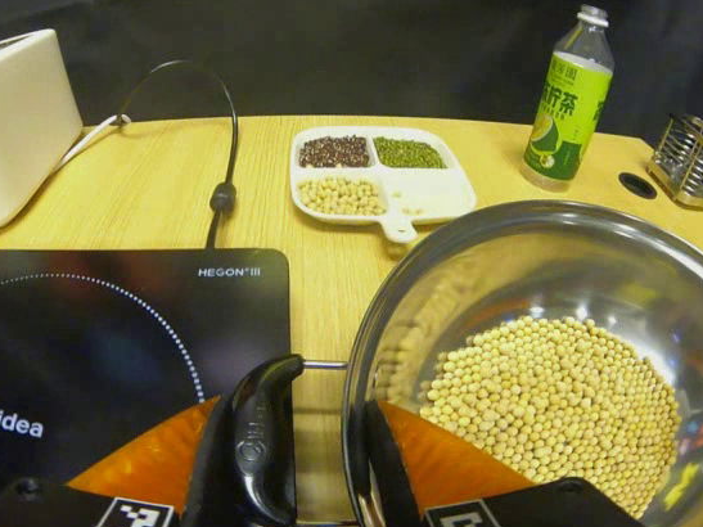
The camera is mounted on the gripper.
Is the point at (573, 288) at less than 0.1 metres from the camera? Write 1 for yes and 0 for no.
0

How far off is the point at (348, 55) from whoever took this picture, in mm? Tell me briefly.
Relative to the camera, the point at (348, 55) sits at a depth of 496 millimetres.

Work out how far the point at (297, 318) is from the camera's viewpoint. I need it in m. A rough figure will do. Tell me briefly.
From where the picture was taken, the point at (297, 318) is about 0.24 metres away.

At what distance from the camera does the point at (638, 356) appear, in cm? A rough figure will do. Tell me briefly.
Measured from the camera, the point at (638, 356) is 22 centimetres away.

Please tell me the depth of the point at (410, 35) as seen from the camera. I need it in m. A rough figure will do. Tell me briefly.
From the viewpoint of this photo, the point at (410, 35) is 0.48 metres away.

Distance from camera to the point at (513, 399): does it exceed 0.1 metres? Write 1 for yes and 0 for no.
1

